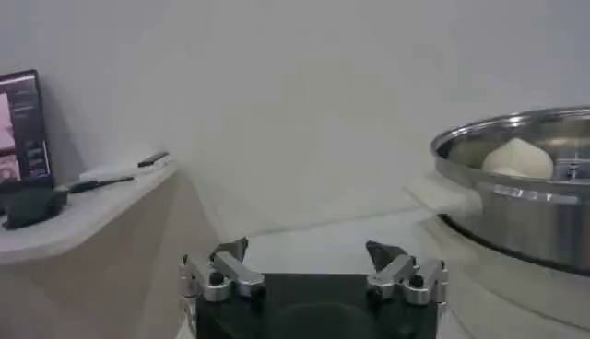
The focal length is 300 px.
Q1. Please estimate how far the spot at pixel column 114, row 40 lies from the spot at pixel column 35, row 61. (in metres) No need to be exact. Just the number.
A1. 0.18

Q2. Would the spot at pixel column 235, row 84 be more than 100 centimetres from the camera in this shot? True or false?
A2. False.

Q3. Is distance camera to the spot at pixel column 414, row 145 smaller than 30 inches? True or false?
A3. True.

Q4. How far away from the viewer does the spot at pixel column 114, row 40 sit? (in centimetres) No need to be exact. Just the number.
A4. 62

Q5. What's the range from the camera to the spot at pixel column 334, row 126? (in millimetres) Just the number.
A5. 646

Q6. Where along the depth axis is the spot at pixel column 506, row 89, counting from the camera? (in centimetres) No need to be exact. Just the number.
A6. 59

